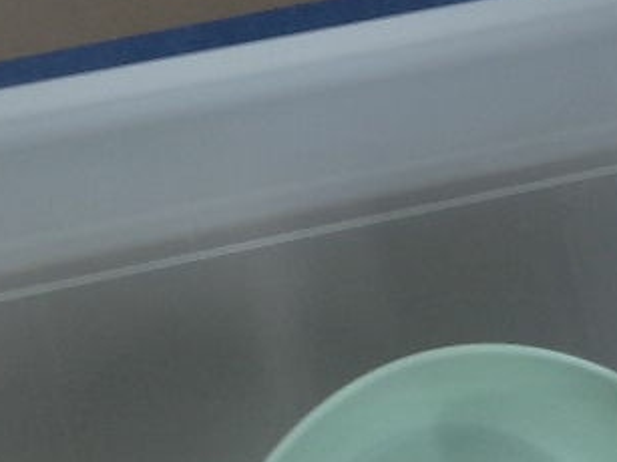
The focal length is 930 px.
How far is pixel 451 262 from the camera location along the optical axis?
0.819ft

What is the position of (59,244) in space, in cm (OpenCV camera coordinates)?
(-6.2, 0.3, 23.5)

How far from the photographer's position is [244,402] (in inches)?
9.47

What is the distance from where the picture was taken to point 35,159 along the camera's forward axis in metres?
0.17

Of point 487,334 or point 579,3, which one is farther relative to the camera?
point 487,334

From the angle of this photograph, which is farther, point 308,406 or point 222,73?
point 308,406

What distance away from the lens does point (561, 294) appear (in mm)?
250

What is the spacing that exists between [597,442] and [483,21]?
118 millimetres

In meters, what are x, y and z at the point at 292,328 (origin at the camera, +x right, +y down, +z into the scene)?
(-0.004, 0.025, 0.244)

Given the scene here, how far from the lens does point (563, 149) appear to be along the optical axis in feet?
0.83

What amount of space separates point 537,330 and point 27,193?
0.14m

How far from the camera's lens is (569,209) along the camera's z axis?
9.98 inches

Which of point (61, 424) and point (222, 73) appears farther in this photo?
point (61, 424)

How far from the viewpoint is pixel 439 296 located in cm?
24.8

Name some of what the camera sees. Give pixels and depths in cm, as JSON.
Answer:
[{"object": "box", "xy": [288, 143], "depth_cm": 19.6}]

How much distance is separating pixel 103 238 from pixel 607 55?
0.424 feet

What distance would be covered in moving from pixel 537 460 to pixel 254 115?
12.2 cm

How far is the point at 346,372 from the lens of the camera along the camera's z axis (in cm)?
24.4
